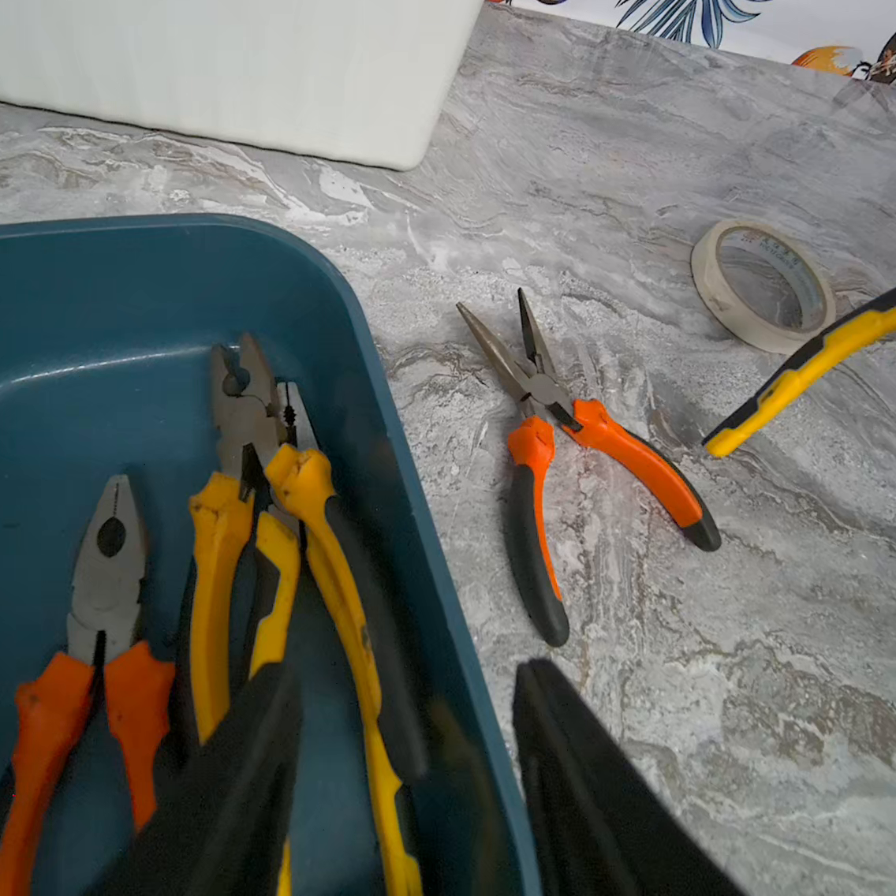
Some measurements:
### If crop_x is updated from the tape roll at (737, 237)'s center x to the orange pliers at (532, 385)'s center x, does the crop move toward the right or left?
Left

### If the frame were rotated by one half-turn, where would the tape roll at (737, 237) sit relative to the orange pliers at (532, 385), left or right?
Left

